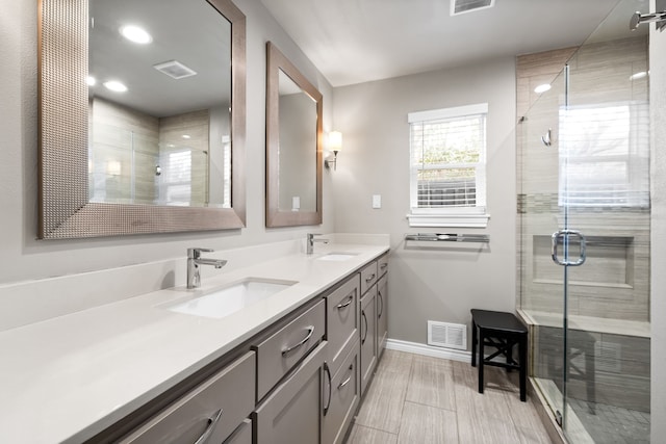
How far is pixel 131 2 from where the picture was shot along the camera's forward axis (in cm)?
103

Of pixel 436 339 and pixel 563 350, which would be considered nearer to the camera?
pixel 563 350

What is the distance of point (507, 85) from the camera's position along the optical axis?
2330 millimetres

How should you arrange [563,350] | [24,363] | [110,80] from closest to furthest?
1. [24,363]
2. [110,80]
3. [563,350]

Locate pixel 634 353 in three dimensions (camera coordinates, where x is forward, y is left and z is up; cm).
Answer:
(130, -136, -59)

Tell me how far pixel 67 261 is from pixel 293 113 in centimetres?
163

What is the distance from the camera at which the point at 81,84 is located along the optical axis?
87 cm

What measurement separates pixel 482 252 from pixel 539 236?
0.44m

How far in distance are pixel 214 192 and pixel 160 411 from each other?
1047mm

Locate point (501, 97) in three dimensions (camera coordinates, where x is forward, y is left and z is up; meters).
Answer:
(2.34, -1.37, 1.02)

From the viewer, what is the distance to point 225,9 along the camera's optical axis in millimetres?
1424

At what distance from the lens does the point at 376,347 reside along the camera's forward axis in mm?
2109

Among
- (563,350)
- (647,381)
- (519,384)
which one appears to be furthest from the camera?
(519,384)

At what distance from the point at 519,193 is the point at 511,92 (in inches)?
32.5

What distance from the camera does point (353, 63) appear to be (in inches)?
95.7

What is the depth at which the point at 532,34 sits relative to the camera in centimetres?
203

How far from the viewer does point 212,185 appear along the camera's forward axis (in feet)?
4.52

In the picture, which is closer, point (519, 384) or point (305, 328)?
point (305, 328)

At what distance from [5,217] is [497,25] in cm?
263

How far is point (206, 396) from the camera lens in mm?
583

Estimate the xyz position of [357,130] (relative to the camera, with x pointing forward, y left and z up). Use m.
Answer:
(2.79, -0.24, 0.89)

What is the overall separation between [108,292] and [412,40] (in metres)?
2.34

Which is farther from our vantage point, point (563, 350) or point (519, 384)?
point (519, 384)
